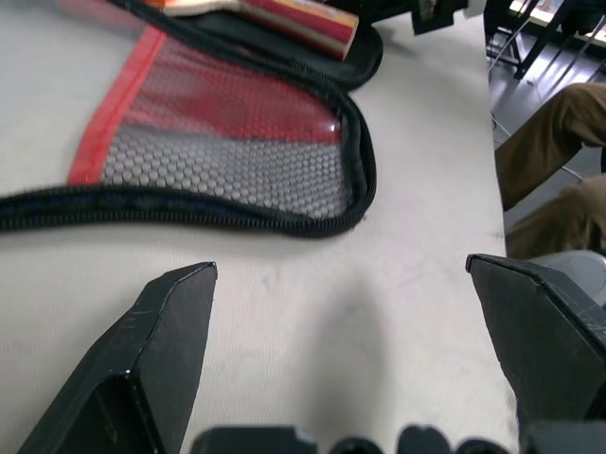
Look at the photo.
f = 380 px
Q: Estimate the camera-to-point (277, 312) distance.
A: Around 12.8 cm.
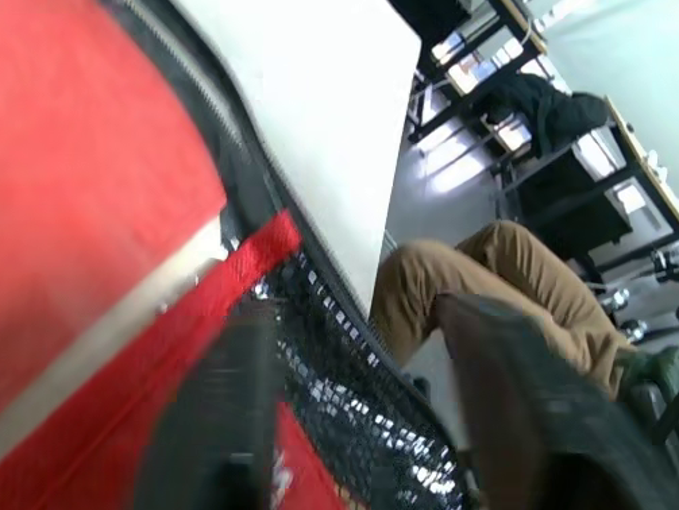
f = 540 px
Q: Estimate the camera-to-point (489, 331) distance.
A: Around 8.6 cm.
